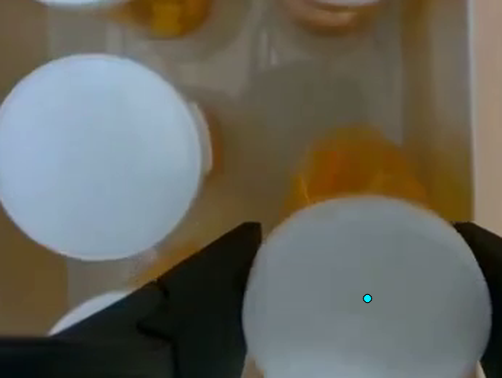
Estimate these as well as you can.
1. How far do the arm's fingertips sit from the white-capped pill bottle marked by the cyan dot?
3.3 cm
